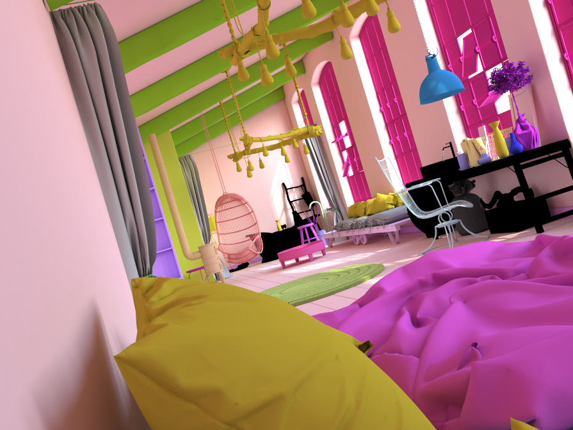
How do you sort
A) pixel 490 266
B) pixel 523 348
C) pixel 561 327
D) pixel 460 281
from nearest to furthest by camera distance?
pixel 523 348 → pixel 561 327 → pixel 460 281 → pixel 490 266

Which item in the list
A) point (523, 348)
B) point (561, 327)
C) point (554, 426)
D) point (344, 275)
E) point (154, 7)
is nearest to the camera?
point (554, 426)

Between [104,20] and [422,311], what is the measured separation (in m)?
3.24

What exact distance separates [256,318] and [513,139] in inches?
210

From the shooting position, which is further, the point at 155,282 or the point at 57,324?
the point at 155,282

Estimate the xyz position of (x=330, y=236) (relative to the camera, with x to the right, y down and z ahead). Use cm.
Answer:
(89, 45, 1163)

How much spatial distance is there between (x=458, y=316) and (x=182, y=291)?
981 millimetres

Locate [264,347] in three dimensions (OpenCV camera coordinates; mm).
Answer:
(-38, 225, 962)

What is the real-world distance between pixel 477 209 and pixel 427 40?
8.19 ft

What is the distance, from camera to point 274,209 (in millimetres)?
14504

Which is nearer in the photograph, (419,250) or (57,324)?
(57,324)

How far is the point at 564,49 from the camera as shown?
5.80 m

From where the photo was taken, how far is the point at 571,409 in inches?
48.2

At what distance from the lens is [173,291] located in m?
1.40

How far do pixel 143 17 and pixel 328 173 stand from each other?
7707 millimetres

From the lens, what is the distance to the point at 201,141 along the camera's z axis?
14.0 metres

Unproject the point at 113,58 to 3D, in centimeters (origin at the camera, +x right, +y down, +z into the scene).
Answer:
(-125, -113, 411)

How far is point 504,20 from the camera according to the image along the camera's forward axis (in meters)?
6.23

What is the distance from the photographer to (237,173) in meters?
14.4

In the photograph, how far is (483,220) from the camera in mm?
7039

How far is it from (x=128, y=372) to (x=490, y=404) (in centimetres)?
83

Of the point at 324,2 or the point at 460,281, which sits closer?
the point at 460,281

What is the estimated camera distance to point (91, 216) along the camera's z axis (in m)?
2.50
